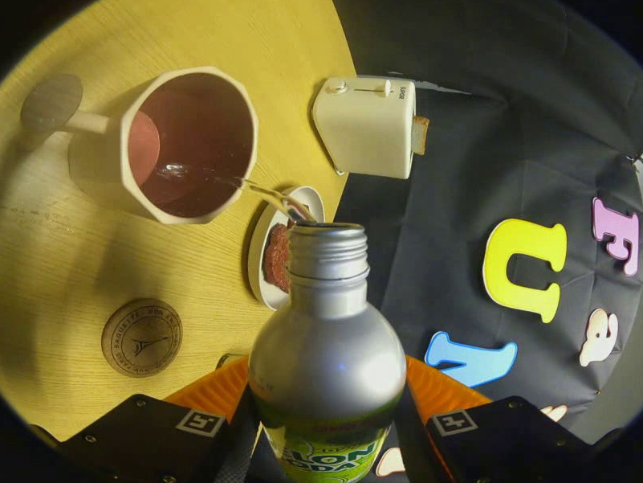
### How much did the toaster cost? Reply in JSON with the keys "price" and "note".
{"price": null, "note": "The photo doesn't show what the toaster cost, so I can't tell."}

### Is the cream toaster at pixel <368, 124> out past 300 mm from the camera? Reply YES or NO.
YES

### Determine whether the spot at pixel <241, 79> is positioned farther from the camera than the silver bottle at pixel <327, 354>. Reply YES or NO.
YES

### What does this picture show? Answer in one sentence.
A gripper holds a silver and green bottle as liquid pours from it into a watering can on a wooden table.

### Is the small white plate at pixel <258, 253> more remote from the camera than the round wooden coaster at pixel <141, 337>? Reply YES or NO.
YES

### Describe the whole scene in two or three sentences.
A gripper with orange fingers is tipping a metal bottle so that liquid pours into a pale watering can. A cream toaster with a slice of bread in it, a white dish of reddish-brown food and a round wooden coaster are on the wooden table. Beyond the table, colourful letters are on a black sheet.

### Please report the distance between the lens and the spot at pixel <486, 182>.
655 mm

